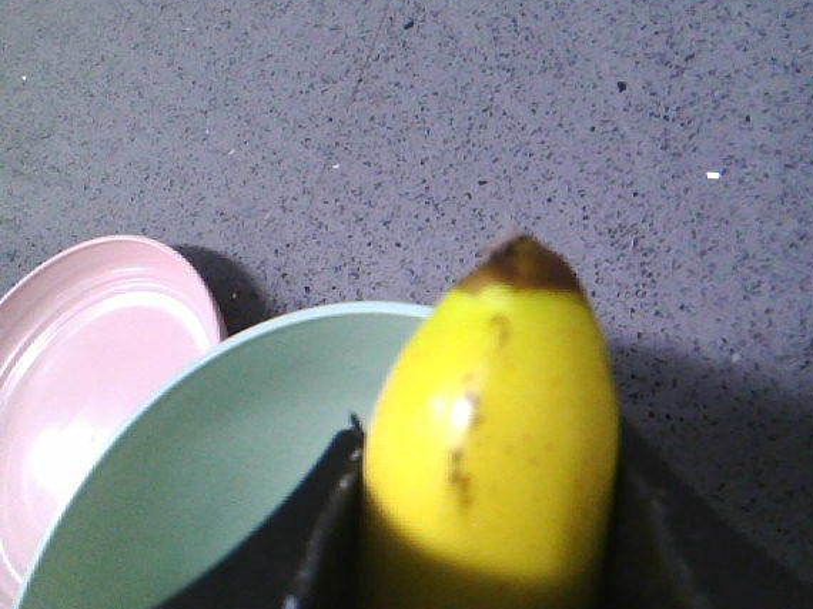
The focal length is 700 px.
Prompt: is the pink plate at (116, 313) left of the jaws
Write 1 for yes and 0 for no.
Response: 1

Prompt: Between the bowl at (214, 452) and the banana, which lies closer to the gripper fingers?
Response: banana

Prompt: How far forward must the end effector still travel before its fingertips come level with the pink plate? Give it in centimeters. A rough figure will do. Just the number.
Response: 24

